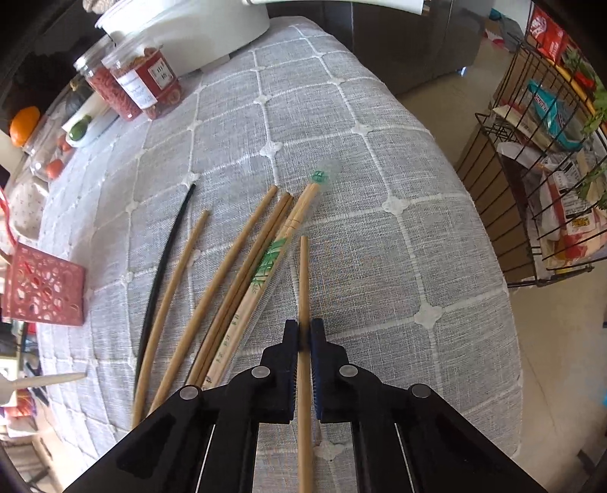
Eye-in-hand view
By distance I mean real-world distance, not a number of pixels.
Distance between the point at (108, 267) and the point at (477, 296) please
roughly 11.7 in
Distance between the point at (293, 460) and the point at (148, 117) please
roughly 14.8 in
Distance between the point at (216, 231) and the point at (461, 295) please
roughly 6.5 in
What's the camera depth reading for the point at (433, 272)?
Estimated at 4.9 in.
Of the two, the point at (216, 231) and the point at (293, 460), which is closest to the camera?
Pretty sure it's the point at (293, 460).
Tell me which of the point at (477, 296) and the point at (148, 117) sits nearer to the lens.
The point at (477, 296).
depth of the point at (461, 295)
It's 4.6 in away.
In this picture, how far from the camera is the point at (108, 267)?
Roughly 6.4 in.
